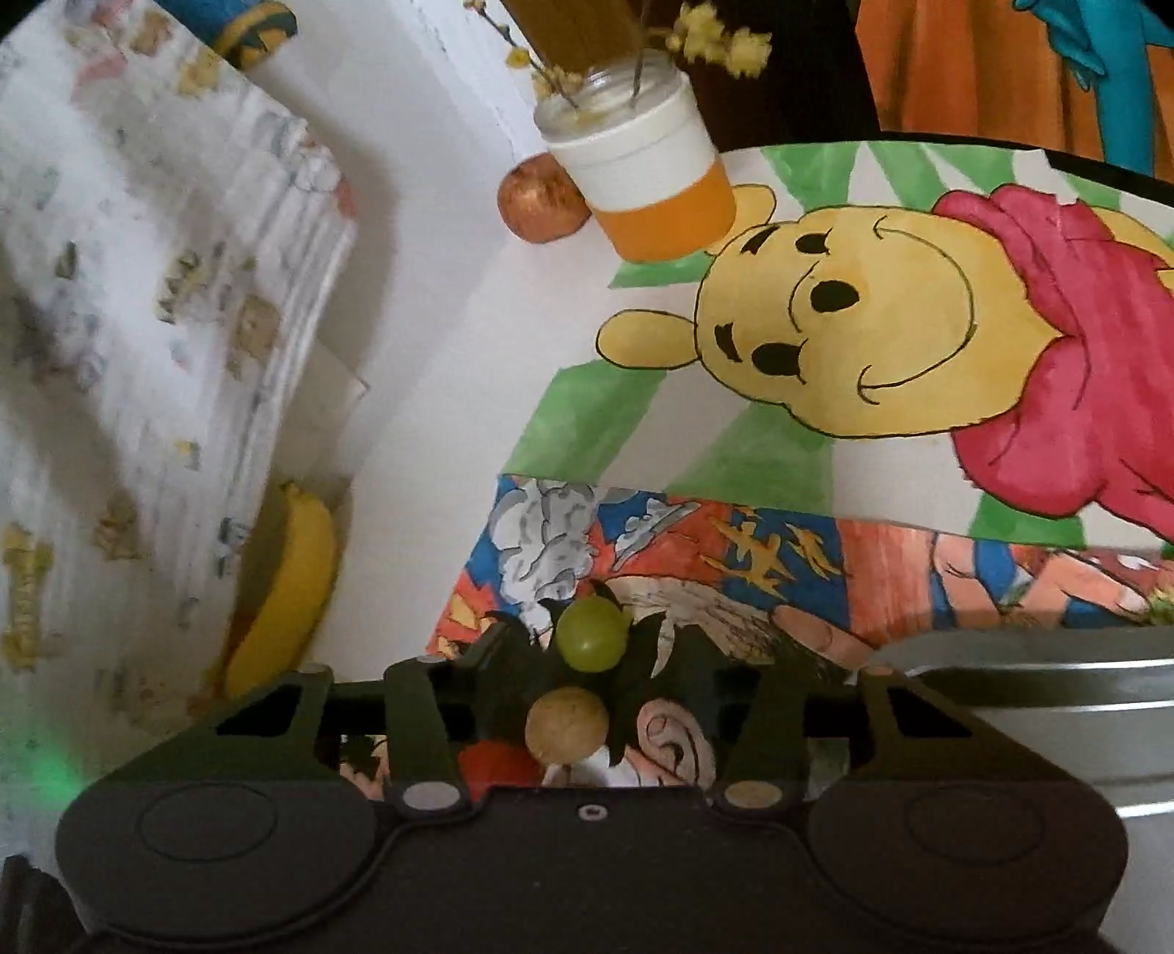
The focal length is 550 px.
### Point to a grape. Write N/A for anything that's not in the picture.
<591, 635>

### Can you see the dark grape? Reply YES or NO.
NO

